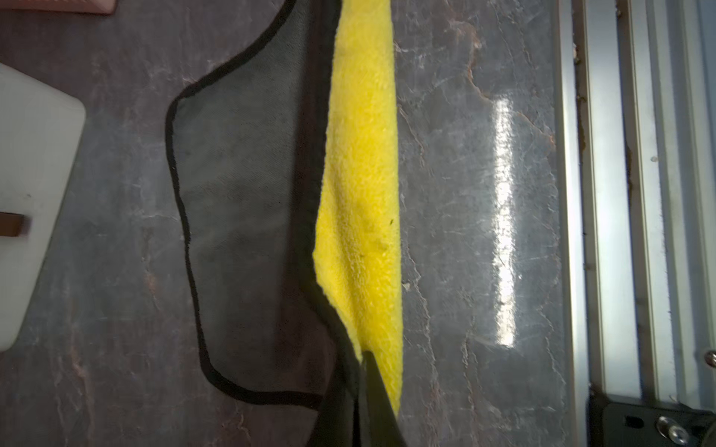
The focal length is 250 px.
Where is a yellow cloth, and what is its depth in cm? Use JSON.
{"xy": [356, 253], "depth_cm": 10.0}
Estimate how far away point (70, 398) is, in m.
0.248
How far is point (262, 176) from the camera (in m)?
0.222
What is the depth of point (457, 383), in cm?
18.6
